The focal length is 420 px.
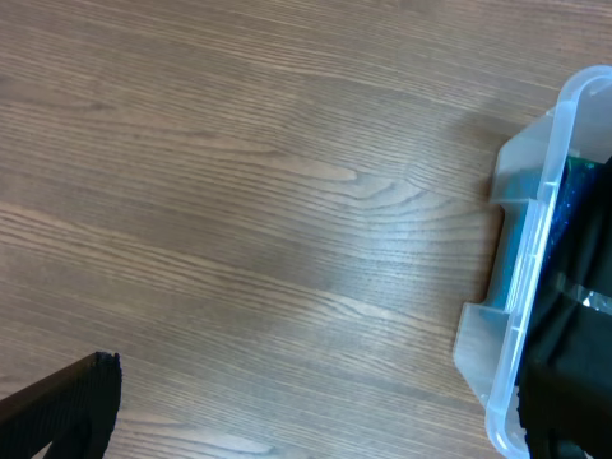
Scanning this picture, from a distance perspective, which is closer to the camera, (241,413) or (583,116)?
(583,116)

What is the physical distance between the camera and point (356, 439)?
0.41 metres

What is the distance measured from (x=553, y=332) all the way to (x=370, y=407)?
184 millimetres

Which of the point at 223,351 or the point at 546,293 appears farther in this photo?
the point at 223,351

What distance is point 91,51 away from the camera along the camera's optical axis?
0.42m

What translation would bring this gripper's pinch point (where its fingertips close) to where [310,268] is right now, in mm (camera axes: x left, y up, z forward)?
(-3, -5, 318)

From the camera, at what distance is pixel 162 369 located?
41.6 cm

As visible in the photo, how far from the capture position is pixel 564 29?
0.41 meters

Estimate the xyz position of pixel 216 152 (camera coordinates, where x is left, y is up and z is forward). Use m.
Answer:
(0.090, 0.077, 0.419)

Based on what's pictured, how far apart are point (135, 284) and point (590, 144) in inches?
18.01

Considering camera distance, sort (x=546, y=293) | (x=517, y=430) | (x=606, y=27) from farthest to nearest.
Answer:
(x=606, y=27), (x=546, y=293), (x=517, y=430)

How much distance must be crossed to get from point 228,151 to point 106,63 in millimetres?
154

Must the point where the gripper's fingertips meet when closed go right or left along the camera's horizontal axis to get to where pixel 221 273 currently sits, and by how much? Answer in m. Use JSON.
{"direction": "left", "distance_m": 0.086}

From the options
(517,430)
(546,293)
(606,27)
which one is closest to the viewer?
(517,430)

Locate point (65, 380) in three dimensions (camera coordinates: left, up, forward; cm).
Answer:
(4.5, -2.8, 7.9)

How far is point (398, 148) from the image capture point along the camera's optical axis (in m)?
0.41

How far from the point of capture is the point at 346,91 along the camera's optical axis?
16.40 inches

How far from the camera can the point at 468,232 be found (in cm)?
41.0

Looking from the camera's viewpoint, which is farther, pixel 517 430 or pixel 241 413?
pixel 241 413

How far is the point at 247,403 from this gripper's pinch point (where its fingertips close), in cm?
35.1

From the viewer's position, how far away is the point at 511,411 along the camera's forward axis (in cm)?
31.0

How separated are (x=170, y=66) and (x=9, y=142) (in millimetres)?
180

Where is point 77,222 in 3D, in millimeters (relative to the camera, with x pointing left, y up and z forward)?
(230, 7, 422)

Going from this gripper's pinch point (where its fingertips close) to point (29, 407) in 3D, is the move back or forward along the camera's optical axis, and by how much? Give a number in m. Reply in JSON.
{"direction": "back", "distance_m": 0.026}

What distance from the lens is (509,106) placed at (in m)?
0.41

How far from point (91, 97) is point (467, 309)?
43.3 cm

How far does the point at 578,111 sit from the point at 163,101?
0.38m
